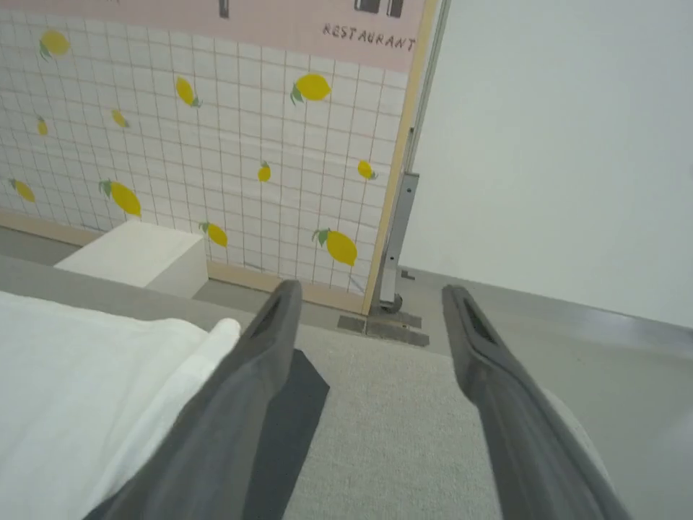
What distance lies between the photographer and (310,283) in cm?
99.3

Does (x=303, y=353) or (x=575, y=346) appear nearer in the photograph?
(x=303, y=353)

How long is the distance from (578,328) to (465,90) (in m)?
0.843

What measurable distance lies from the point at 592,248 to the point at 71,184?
1.464m

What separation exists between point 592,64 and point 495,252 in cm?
51.2

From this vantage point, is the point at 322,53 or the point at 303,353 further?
the point at 322,53

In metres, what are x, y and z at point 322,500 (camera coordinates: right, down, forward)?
(-0.019, 0.184, 0.270)

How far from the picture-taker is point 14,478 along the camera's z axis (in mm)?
249

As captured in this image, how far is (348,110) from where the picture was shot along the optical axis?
73.5cm

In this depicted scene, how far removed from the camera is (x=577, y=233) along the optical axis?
96.1 cm

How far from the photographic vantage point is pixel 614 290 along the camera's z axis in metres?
1.025

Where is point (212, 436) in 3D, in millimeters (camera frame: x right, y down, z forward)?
(-25, 32, 65)

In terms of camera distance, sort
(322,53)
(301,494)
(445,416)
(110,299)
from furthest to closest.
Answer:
(322,53)
(110,299)
(445,416)
(301,494)

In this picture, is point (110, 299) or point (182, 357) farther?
point (110, 299)

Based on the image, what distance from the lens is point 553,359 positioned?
3.306ft

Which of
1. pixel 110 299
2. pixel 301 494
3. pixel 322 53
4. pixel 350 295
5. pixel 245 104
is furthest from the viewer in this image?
pixel 350 295

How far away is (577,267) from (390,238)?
552mm

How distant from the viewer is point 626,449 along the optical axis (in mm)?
787

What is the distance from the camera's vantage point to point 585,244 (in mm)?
971

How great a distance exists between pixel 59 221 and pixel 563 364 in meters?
1.539

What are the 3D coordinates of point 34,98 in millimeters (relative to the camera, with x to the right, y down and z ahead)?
(-774, -400, 864)

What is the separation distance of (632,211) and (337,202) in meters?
0.776

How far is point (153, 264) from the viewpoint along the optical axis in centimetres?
84.9
